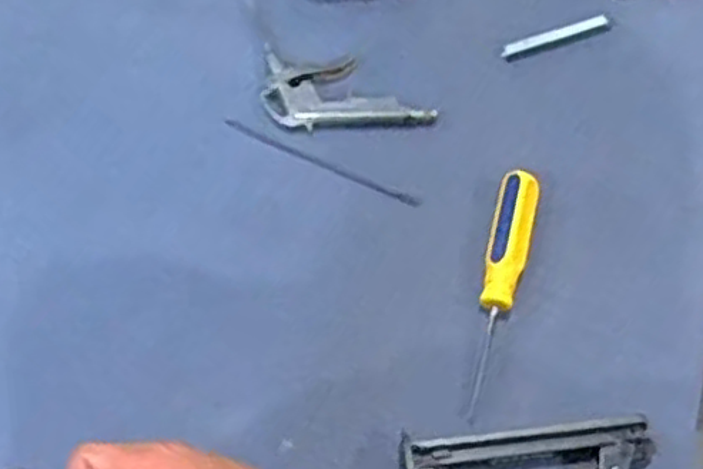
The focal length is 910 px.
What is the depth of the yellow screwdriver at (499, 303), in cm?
69.0
